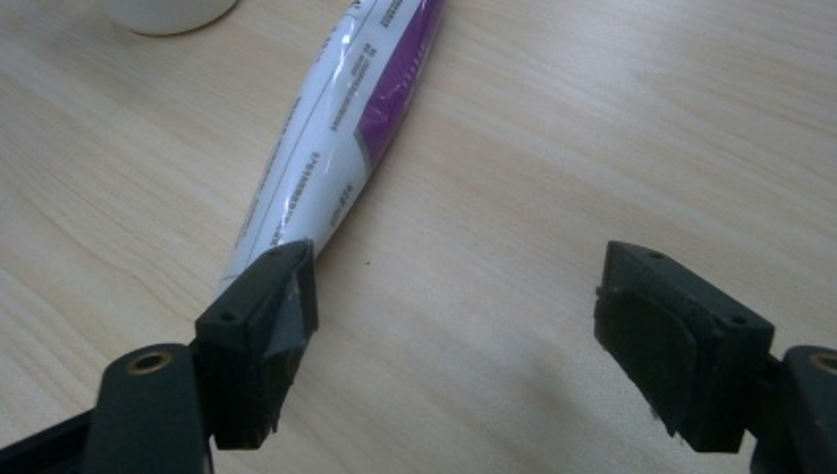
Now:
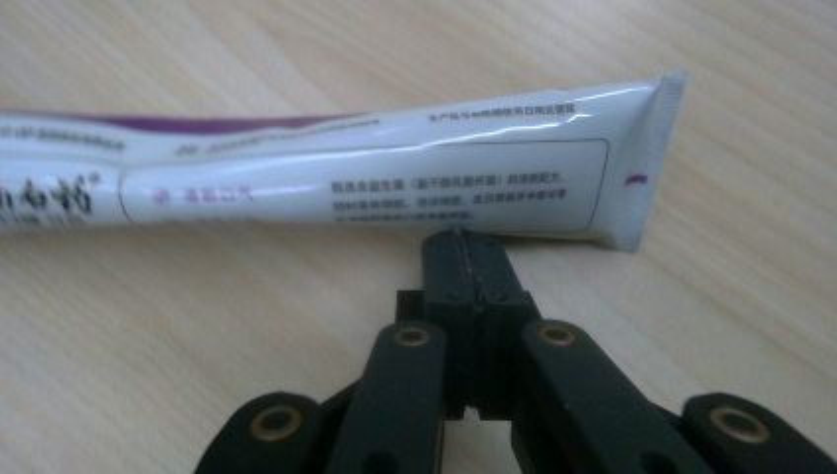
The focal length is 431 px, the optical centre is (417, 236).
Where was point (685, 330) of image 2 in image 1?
[788, 140]
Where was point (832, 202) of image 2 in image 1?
out of view
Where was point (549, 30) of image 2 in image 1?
out of view
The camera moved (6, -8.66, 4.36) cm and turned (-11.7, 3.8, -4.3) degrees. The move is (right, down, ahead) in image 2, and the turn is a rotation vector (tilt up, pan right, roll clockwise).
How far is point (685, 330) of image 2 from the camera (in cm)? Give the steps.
Same point in image 1: (788, 140)
Lens distortion: small
With the camera's turn undone = (788, 140) rotated by (11.7, -3.8, 4.3) degrees = (770, 78)
Shift in y = 78 - 330 = -252 px
Pixels from centre = 78 - 236 = -158 px
Depth = (focal length · move down - pixels from centre · move ahead) / shift = (431 · (-8.66) - (-158) · 4.36) / (-252) = (-3732.46 - (-688.88)) / (-252) = -3043.58 / (-252) = 12.1 cm
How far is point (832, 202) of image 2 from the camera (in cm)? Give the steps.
Same point in image 1: out of view, so can't triangulate
Depth ≈ 13.4 cm
